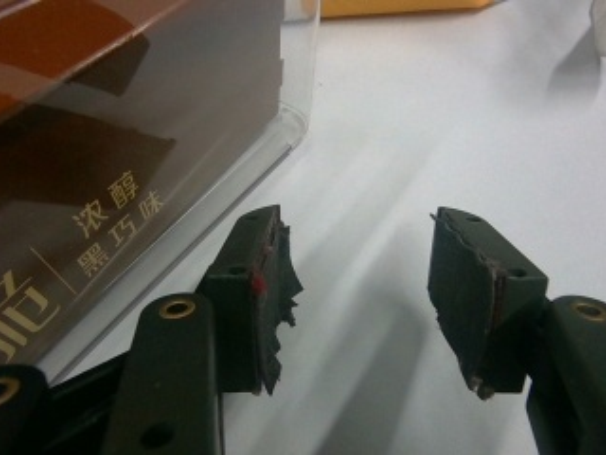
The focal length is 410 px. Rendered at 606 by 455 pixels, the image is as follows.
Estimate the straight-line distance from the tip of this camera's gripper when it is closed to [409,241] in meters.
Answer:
0.03

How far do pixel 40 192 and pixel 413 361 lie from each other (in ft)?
0.30

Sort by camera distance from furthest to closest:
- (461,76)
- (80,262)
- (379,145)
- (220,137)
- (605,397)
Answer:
(461,76), (379,145), (220,137), (80,262), (605,397)

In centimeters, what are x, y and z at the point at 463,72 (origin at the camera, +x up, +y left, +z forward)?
(6.6, -6.9, 17.4)

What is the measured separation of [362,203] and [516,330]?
72 mm

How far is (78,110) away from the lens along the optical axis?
7.3cm

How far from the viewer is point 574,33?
0.645ft

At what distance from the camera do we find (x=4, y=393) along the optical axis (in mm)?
54

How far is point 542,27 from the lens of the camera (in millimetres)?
197

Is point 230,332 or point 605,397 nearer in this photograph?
point 605,397

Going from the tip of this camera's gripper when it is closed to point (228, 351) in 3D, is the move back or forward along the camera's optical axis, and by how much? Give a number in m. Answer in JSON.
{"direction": "back", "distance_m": 0.038}

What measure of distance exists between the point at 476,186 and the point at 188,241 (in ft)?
0.32

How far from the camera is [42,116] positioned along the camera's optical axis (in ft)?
0.22

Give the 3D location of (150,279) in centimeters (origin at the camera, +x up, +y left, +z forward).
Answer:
(-1.4, 4.2, 11.5)

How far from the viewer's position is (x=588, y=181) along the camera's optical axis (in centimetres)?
14.6

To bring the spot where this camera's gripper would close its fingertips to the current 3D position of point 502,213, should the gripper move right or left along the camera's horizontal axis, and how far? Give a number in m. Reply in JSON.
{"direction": "right", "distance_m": 0.053}

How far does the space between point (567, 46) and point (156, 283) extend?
209 mm

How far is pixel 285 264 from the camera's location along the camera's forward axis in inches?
3.89

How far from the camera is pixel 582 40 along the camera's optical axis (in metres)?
0.19

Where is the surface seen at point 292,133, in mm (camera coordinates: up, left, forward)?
(33, 4, 145)

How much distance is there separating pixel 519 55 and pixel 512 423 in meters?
0.16

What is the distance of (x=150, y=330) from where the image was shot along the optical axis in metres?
0.06

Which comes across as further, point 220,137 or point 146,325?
point 220,137

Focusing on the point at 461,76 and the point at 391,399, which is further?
the point at 461,76

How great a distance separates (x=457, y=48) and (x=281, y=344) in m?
0.15

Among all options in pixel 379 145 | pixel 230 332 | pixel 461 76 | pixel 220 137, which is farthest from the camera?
pixel 461 76

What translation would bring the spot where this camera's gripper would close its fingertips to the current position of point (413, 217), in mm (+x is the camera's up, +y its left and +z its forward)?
(5, -22, 21)
